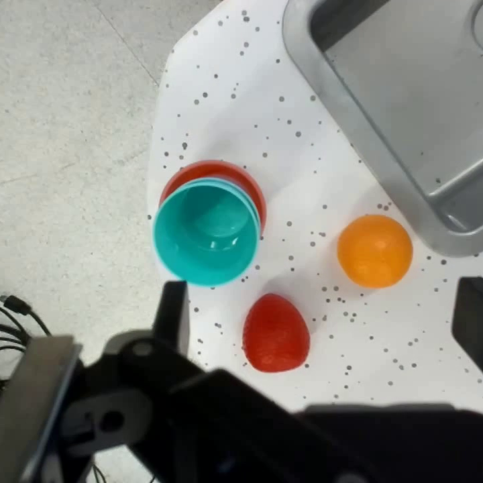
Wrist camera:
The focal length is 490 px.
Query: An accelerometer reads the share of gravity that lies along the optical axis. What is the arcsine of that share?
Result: About 73 degrees
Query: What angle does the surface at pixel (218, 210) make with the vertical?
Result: About 78 degrees
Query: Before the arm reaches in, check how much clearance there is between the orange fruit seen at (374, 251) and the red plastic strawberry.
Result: About 4.1cm
